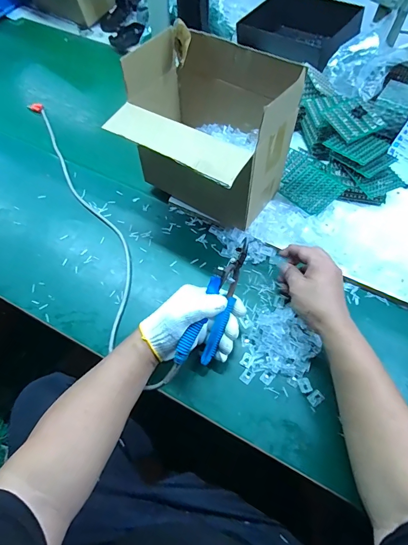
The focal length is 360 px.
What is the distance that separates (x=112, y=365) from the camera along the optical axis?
46.7 cm

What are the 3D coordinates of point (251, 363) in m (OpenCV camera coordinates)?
(0.070, 0.134, 0.534)

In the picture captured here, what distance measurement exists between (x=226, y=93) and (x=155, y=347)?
428mm

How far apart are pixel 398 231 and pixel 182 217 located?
375 millimetres

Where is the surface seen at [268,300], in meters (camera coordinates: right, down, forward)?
(0.103, 0.045, 0.579)

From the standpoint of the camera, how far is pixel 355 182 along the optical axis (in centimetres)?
63.8

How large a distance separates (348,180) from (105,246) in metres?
0.447

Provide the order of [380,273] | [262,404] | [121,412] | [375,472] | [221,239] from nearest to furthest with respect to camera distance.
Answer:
[375,472] < [121,412] < [262,404] < [380,273] < [221,239]

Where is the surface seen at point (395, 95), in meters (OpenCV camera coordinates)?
(0.349, -0.321, 0.657)

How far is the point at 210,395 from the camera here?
20.47 inches

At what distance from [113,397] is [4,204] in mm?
461

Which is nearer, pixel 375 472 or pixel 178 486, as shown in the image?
pixel 375 472

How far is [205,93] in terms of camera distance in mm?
623

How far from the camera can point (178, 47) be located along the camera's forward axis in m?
0.572

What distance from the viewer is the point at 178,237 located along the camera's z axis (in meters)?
0.651

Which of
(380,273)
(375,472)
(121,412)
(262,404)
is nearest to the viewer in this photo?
(375,472)

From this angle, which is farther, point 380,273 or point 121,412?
point 380,273

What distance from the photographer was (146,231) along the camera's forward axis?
656mm

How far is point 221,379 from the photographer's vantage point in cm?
52.9

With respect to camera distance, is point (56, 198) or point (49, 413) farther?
point (56, 198)

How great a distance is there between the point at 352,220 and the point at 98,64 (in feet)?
2.794

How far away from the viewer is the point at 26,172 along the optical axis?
0.736m

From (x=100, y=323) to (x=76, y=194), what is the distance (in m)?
0.280
